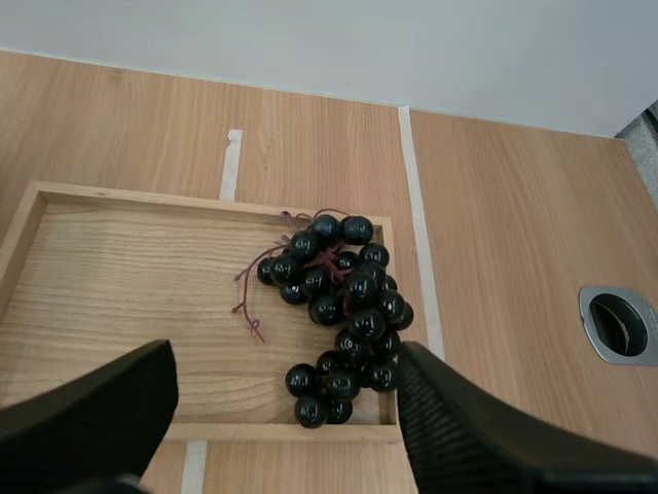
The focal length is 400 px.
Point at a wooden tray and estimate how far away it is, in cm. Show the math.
Pixel: (108, 272)
Edges: (190, 439), (214, 201)
Size in the image = √((214 - 190)² + (439 - 201)²) = 239 px
Real size ≈ 15.7 cm
Distance from the camera = focal length × real size / size in the image = 400 × 15.7 / 239 = 26.3 cm
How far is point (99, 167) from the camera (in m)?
0.312
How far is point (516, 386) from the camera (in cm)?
29.6
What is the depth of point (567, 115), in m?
0.423
